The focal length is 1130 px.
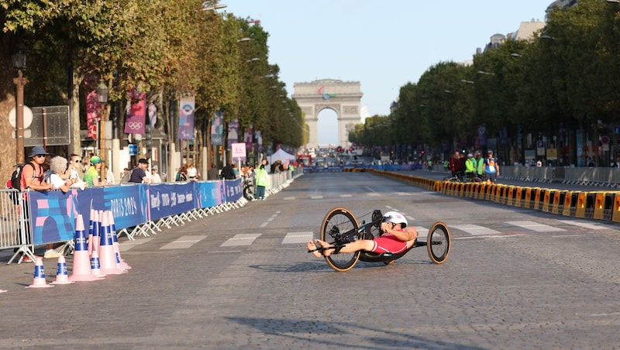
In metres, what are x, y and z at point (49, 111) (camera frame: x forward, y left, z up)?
(23.64, 5.46, 1.32)

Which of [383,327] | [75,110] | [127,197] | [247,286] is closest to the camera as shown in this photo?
[383,327]

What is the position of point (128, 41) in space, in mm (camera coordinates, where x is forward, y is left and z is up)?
(31750, 5115, 3763)

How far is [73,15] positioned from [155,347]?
690 inches

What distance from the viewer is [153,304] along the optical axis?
437 inches

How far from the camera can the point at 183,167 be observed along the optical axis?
5031 cm

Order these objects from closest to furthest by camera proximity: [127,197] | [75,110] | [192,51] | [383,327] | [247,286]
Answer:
1. [383,327]
2. [247,286]
3. [127,197]
4. [75,110]
5. [192,51]

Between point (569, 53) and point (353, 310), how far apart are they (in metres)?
60.4

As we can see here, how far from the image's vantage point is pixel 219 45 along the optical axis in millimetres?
57469

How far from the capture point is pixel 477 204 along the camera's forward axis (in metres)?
34.5

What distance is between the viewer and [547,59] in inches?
2849

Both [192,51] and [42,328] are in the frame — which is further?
[192,51]

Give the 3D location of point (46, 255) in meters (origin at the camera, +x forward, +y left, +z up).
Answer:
(18.45, 4.32, -1.31)

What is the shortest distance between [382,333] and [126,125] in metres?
36.1

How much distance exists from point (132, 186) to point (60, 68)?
16.0 m

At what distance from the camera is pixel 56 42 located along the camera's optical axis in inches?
1126

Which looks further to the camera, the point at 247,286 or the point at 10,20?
the point at 10,20

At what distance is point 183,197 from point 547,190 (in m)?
9.79

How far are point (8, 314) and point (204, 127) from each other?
5682cm

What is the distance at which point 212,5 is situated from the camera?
57.2 m

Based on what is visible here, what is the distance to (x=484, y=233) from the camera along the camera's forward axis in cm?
2048

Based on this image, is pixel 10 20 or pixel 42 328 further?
pixel 10 20

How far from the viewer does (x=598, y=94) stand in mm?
61125
